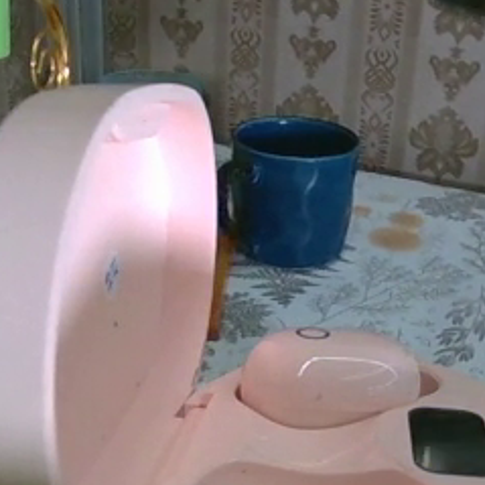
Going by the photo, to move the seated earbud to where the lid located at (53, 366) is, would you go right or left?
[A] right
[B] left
B
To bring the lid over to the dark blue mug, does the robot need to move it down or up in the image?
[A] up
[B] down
A
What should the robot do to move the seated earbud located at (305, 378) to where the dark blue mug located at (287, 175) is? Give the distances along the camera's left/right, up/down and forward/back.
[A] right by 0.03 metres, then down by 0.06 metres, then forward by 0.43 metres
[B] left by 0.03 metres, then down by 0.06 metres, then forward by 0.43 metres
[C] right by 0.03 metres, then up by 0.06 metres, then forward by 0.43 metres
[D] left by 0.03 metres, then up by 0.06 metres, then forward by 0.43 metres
D
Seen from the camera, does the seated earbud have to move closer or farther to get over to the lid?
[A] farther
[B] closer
B
